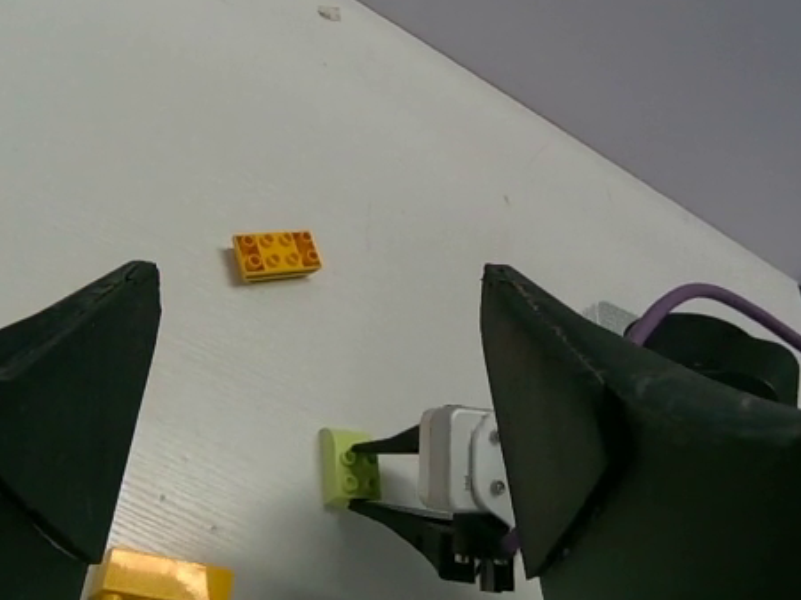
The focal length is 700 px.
Give me the fingertip distance to the small pale green brick seen at x=348, y=473. Answer in inches. Format: JSON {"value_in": 13.0}
